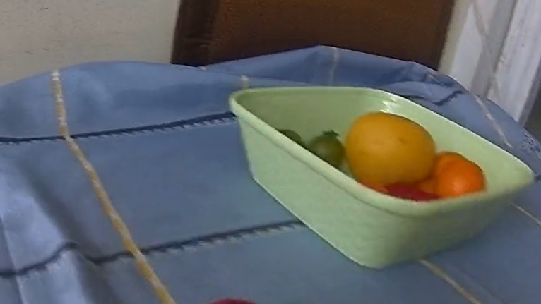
- For my lab report, what is the width of the large yellow-orange fruit at [388, 149]? Answer in cm.
- 6.1 cm
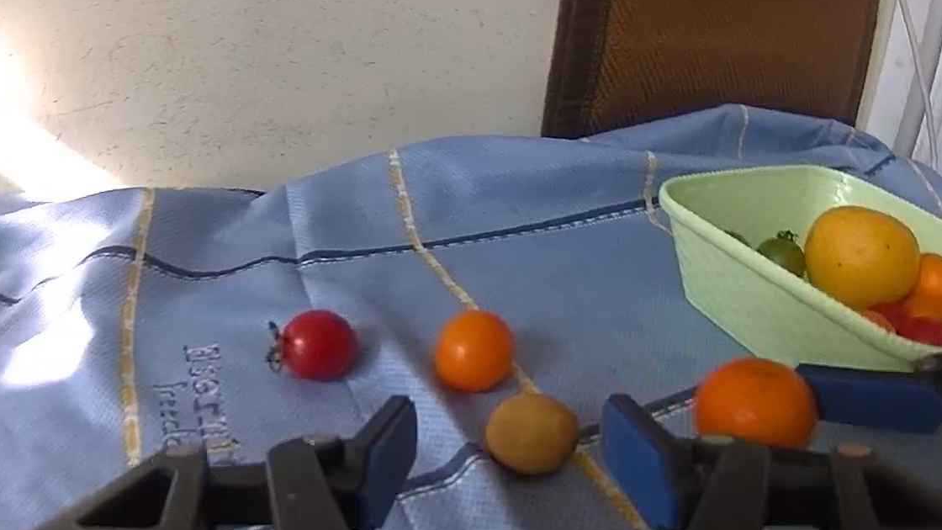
- For my lab report, what is the width of the brown round fruit at [533, 431]? Answer in cm.
- 2.8 cm
